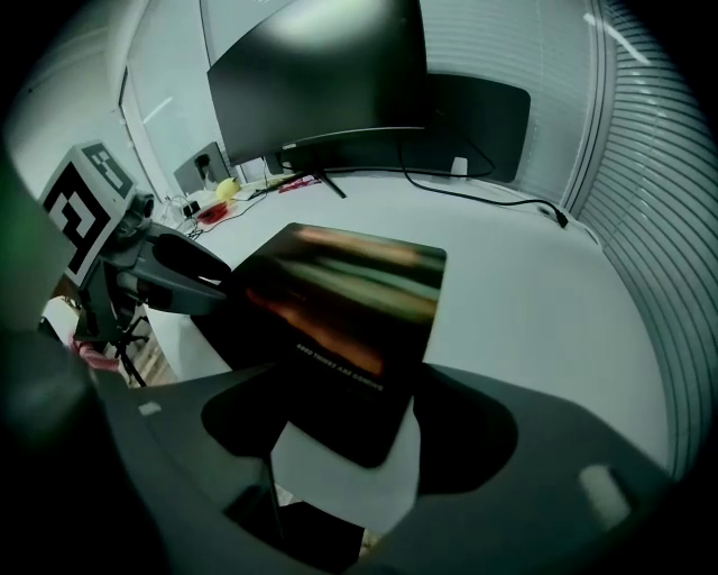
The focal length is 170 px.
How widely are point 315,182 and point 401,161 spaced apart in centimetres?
22.7

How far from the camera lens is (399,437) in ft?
0.27

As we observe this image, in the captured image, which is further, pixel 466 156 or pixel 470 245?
pixel 466 156

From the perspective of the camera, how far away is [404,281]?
0.16 meters

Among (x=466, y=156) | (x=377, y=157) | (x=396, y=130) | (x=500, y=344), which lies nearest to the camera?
(x=500, y=344)

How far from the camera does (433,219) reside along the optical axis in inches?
8.87

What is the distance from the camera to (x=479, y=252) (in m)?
0.17

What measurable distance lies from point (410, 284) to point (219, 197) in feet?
2.03

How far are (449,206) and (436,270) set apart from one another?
0.16 metres

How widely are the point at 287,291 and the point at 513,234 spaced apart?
30.5 centimetres

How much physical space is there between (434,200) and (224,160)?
2.989 ft

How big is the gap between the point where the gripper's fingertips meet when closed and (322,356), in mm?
26

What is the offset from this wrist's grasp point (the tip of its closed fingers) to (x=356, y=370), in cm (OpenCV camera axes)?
(0.6, 0.9, 0.9)

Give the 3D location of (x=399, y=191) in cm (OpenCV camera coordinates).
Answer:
(8.4, -18.5, 30.9)

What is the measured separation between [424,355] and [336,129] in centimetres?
38.5

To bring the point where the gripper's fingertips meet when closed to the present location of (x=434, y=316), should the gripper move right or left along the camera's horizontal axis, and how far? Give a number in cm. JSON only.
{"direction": "right", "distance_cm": 7.1}

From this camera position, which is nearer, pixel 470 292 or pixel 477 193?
pixel 470 292

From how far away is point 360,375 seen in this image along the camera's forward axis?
113mm

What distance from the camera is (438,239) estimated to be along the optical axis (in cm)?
19.3

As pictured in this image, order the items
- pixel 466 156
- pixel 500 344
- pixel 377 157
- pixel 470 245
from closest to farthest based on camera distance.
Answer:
pixel 500 344, pixel 470 245, pixel 466 156, pixel 377 157

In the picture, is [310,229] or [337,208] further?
[337,208]

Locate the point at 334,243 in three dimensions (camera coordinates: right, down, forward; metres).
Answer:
(-0.030, -0.053, 0.212)

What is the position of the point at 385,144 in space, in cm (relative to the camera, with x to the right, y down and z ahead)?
(6.9, -35.5, 35.5)

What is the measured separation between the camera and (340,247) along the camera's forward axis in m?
0.20

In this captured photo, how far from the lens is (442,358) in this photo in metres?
0.11

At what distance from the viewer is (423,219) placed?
0.23m
